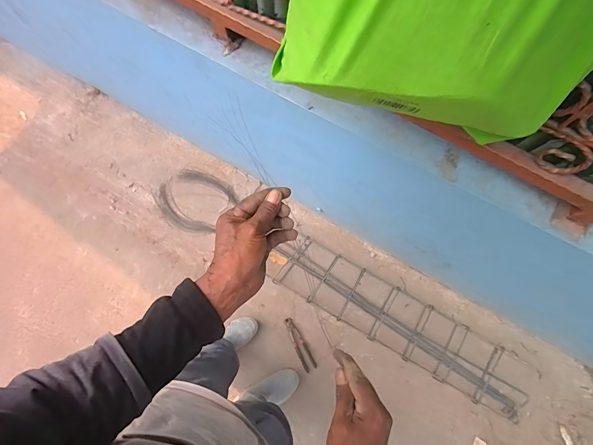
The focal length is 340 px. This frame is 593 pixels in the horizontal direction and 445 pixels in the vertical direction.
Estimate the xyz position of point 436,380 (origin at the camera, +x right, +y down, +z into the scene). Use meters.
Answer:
(0.534, 0.600, 1.273)

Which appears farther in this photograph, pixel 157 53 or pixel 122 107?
pixel 122 107

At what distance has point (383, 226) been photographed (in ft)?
4.70

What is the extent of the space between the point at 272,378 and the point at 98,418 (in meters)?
1.06

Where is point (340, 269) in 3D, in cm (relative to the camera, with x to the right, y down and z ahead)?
(18.3, 19.6, 139.5)

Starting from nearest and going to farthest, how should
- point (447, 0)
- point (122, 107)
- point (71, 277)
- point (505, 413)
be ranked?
1. point (447, 0)
2. point (505, 413)
3. point (71, 277)
4. point (122, 107)

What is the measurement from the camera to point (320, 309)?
136.6 cm

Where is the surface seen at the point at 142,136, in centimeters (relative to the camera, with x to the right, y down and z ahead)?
(-70.0, -39.3, 152.7)

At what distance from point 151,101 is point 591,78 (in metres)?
1.45

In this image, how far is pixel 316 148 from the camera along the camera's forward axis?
56.00 inches

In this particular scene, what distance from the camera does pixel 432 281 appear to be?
139.5 cm

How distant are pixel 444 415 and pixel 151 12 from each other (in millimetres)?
1588

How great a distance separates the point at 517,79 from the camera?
0.34 meters

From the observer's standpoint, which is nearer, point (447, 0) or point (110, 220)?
point (447, 0)

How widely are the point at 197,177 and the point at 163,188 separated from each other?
0.15 m

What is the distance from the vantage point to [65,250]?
1401mm

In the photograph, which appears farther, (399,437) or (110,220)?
(110,220)

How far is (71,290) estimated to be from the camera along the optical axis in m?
1.36

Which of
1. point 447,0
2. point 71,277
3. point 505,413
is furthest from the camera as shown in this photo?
point 71,277

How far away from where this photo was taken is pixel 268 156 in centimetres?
148.9

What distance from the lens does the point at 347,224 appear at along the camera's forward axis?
4.735 feet

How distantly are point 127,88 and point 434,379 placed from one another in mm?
1694

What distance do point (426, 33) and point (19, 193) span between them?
1.73 metres
